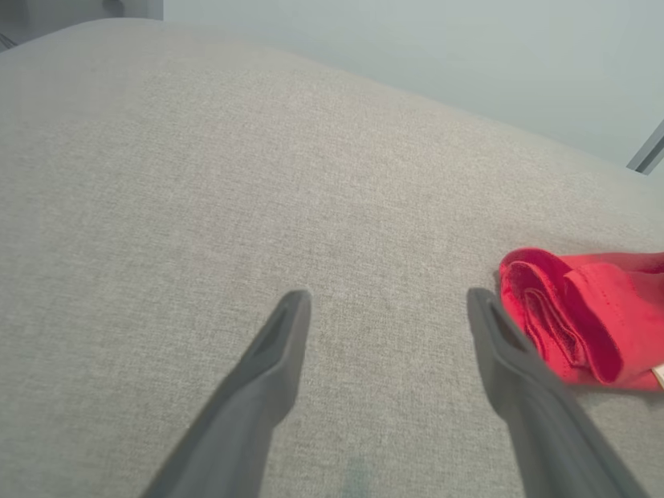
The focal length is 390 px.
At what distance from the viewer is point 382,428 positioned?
16.3 centimetres

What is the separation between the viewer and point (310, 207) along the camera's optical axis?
0.24m

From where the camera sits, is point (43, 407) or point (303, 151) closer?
point (43, 407)

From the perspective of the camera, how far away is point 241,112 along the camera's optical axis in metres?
0.31

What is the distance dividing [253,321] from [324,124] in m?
0.19

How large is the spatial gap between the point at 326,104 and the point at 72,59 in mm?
190

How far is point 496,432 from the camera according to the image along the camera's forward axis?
0.554 ft

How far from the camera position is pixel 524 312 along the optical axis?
0.20m

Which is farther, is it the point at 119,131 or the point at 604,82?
the point at 604,82

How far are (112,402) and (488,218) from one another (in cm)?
23.9

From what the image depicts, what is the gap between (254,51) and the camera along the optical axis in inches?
16.12

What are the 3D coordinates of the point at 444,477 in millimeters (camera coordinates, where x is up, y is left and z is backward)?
(-97, -47, -155)

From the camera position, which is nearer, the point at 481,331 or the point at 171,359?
the point at 481,331

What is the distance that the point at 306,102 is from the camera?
0.34m

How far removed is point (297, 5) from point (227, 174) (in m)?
0.57

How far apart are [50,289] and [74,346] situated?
0.099 ft

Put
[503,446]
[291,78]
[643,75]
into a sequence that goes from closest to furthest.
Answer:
[503,446]
[291,78]
[643,75]

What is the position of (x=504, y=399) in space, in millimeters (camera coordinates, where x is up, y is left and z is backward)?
(-30, -35, -73)

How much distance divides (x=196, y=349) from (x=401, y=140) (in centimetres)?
23.6

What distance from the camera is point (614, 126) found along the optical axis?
724mm

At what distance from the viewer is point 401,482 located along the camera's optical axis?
15.2 cm

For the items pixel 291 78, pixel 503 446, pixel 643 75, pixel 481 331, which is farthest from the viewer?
pixel 643 75

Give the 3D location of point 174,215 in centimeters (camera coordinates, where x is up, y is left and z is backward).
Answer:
(1.7, 7.9, -21.6)
